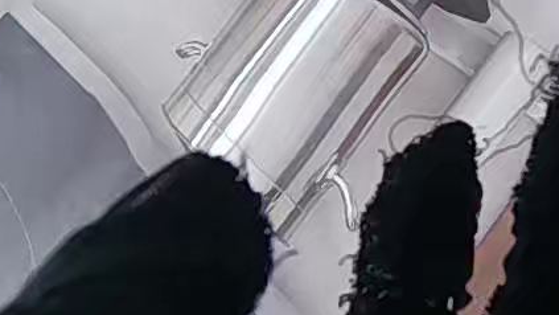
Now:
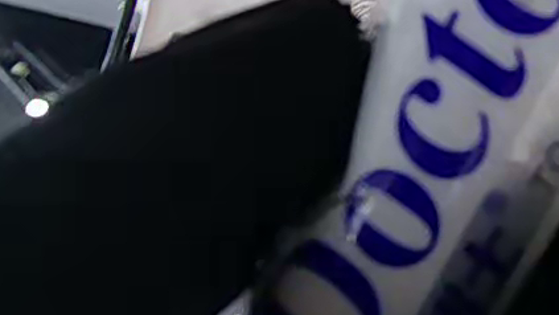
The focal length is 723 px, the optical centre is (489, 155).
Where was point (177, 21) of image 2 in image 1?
[12, 1]
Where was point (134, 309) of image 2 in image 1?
on the gripper
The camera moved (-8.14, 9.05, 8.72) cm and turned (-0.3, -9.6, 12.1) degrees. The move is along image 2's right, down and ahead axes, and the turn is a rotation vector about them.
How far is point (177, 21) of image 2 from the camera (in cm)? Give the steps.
Match in image 1: (12, 1)
Lens distortion: small
Corrected for the turn = (12, 1) rotated by (0.3, 9.6, -12.1) degrees = (150, 93)
Shift in y = 93 − 21 = 72 px
Pixels from centre = 93 − 155 = -62 px
Depth = (focal length × move down − pixels from centre × move ahead) / shift = (723 × 9.05 − (-62) × 8.72) / 72 = (6543.15 − (-540.64)) / 72 = 7083.79 / 72 = 98.4 cm
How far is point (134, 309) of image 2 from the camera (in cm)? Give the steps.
Match in image 1: it moves with the camera, so can't triangulate
Depth ≈ 6.1 cm
